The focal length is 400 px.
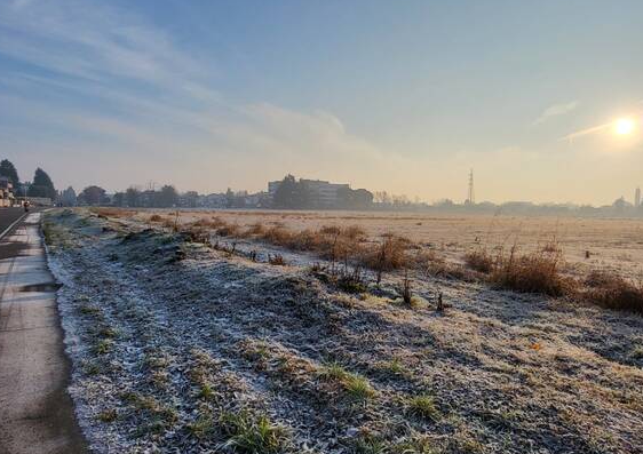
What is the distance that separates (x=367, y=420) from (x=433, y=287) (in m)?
6.47

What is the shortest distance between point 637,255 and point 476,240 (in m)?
7.59

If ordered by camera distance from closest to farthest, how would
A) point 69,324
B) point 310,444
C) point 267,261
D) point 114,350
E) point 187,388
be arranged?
1. point 310,444
2. point 187,388
3. point 114,350
4. point 69,324
5. point 267,261

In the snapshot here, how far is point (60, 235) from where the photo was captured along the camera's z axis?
21424mm

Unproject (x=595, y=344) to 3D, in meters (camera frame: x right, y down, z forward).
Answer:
(4.19, 1.81, 6.03)

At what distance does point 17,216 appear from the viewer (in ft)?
140

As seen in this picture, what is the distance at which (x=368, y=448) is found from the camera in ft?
10.3

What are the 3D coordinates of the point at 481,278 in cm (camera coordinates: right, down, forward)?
(436, 142, 1081)

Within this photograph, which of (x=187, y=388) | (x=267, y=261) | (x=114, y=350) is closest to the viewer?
(x=187, y=388)

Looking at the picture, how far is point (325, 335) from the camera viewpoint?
5.71 meters

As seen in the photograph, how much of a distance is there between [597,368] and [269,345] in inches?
164

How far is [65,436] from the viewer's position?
3.43 metres

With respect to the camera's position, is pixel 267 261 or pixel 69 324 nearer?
pixel 69 324

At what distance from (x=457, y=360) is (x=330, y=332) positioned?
181cm

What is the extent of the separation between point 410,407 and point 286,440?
1206mm

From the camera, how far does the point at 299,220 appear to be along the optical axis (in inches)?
2112

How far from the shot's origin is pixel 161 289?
875cm

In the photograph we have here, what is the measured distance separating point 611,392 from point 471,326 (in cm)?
224

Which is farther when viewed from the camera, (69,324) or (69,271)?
(69,271)

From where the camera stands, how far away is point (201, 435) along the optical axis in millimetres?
3408

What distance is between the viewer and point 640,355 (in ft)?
18.5

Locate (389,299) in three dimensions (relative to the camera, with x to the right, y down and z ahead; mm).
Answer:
(1345, 1431, 7795)

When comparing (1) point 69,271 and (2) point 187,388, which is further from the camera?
(1) point 69,271
